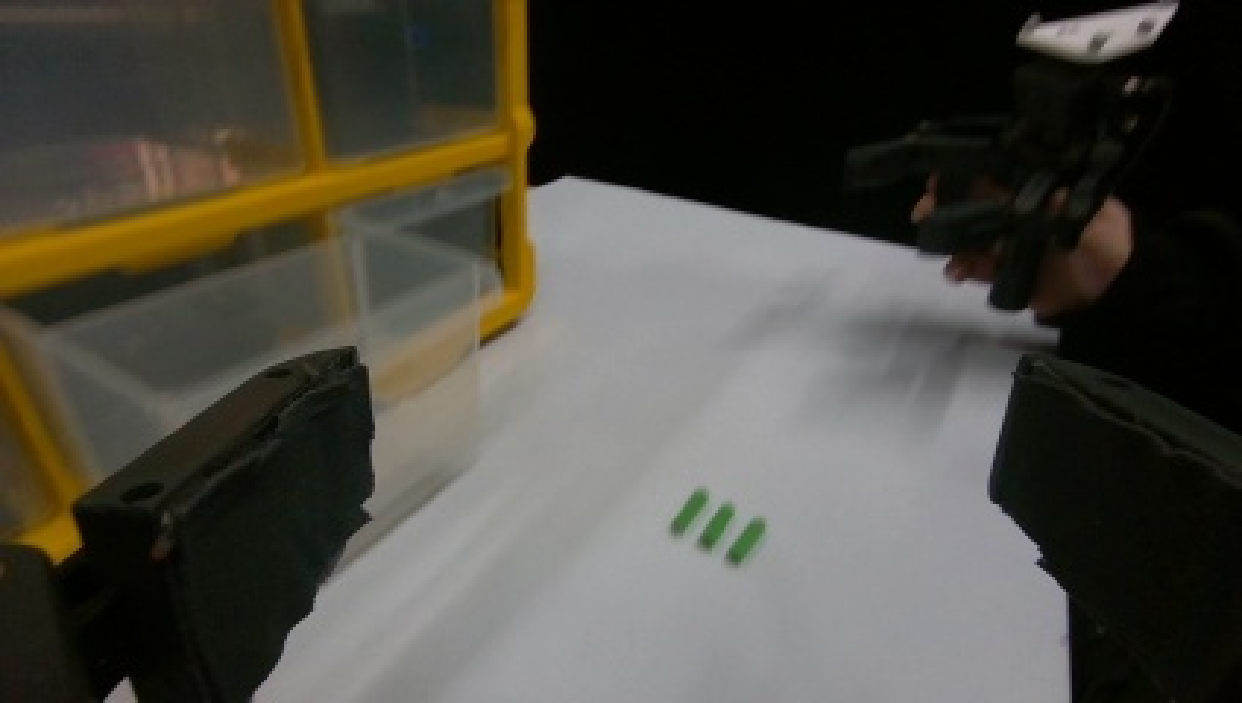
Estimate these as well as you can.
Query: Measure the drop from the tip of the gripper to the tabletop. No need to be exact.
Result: The tips are 14 centimeters up.
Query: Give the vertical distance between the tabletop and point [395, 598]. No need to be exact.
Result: It's 0 centimeters up.
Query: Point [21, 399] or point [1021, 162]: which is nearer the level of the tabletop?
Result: Point [21, 399] is lower.
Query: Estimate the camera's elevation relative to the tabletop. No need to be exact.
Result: It's 20 centimeters up.
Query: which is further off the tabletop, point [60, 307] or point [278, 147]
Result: Point [278, 147] is higher.
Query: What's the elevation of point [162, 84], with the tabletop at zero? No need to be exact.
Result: Its height is 16 centimeters.
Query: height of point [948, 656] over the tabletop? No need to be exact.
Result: Its height is 0 centimeters.
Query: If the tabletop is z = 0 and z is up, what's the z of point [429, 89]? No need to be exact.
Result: Its height is 15 centimeters.
